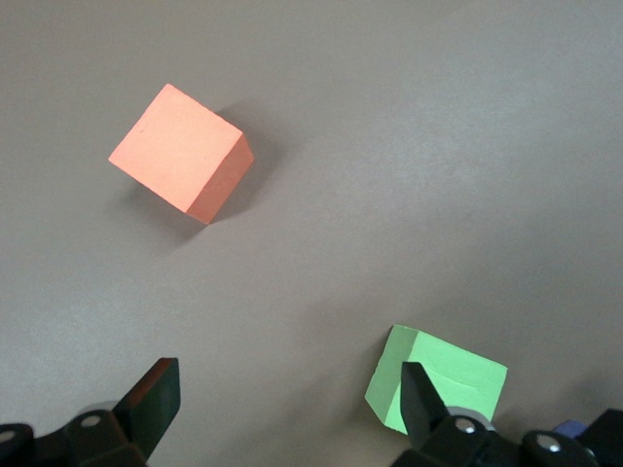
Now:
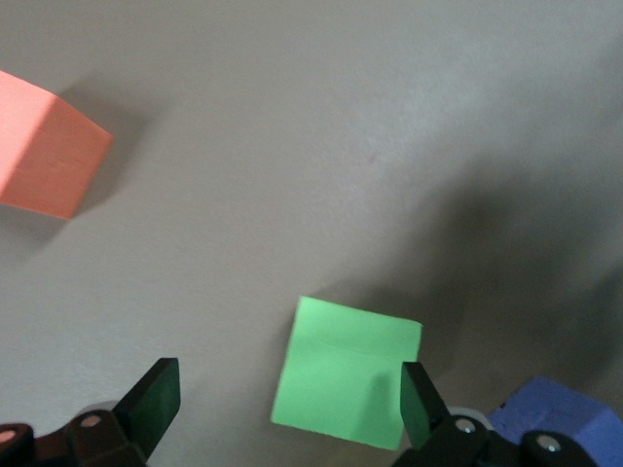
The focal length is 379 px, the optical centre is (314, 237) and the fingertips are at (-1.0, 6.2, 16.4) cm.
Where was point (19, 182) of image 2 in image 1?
[200, 198]
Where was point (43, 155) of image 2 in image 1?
[218, 177]
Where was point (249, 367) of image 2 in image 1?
[343, 371]
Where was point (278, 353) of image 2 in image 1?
[372, 362]
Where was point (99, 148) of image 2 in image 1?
[245, 169]
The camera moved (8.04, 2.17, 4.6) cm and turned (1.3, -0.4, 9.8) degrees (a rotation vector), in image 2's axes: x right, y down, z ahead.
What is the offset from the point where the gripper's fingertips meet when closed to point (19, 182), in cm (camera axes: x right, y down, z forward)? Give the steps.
Match in image 1: (200, 198)
Lens distortion: small
With the camera's turn undone = (200, 198) rotated by (-1.3, 0.4, -9.8) degrees = (199, 226)
Parallax in x = 199 - 19 = 180 px
Pixels from centre = 199 - 314 = -115 px
Depth = (focal length * move right - pixels from centre * move ahead) / parallax = (379 * 8.04 - (-115) * 4.6) / 180 = (3047.16 - (-529)) / 180 = 3576.16 / 180 = 19.9 cm
Right of the camera ~ -15.7 cm
Down from the camera ~ -3.0 cm
From the fingertips = (right, down, depth) - fingertips = (-15.7, -3.0, 19.9) - (-1.0, 6.2, 16.4) = (-14.7, -9.2, 3.5) cm
Would closing now pinch that exact spot? no
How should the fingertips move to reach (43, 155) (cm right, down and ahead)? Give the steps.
Match in image 1: (218, 177)
Lens distortion: small
With the camera's turn undone = (218, 177) rotated by (-1.3, 0.4, -9.8) degrees = (213, 203)
Parallax in x = 213 - 43 = 170 px
Pixels from centre = 213 - 314 = -101 px
Depth = (focal length * move right - pixels from centre * move ahead) / parallax = (379 * 8.04 - (-101) * 4.6) / 170 = (3047.16 - (-464.6)) / 170 = 3511.76 / 170 = 20.7 cm
Right of the camera ~ -15.0 cm
Down from the camera ~ -4.6 cm
From the fingertips = (right, down, depth) - fingertips = (-15.0, -4.6, 20.7) - (-1.0, 6.2, 16.4) = (-14.0, -10.8, 4.3) cm
Would closing now pinch that exact spot? no
